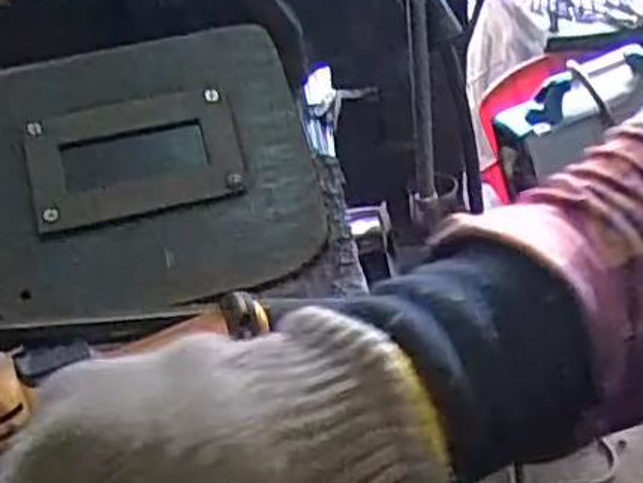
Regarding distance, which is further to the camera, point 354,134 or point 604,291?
point 354,134

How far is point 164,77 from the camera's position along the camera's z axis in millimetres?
550

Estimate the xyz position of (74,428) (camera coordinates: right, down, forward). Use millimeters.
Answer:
(-58, 44, 198)

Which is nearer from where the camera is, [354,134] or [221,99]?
[221,99]

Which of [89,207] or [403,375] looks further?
[89,207]

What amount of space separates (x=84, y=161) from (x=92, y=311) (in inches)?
3.90

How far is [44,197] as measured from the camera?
52.7 centimetres

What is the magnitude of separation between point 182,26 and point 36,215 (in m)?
0.177

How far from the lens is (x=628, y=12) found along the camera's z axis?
5.338 feet

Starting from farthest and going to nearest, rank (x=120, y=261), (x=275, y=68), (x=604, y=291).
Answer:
(x=275, y=68), (x=120, y=261), (x=604, y=291)

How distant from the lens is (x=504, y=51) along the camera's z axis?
1.799m

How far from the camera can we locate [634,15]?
1.629 m

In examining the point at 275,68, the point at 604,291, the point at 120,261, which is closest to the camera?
the point at 604,291

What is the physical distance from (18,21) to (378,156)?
1.005 m

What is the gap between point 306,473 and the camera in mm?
207

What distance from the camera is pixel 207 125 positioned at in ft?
1.807

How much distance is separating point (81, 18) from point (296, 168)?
192 millimetres

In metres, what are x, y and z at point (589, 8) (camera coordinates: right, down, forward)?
(0.510, -0.443, 1.608)

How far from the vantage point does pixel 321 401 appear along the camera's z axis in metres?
0.217

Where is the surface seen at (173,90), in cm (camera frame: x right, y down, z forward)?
(-9.7, -9.9, 55.2)

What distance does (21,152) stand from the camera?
0.538 metres

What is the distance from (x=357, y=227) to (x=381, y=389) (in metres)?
1.595

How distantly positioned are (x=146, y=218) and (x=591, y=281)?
13.22 inches
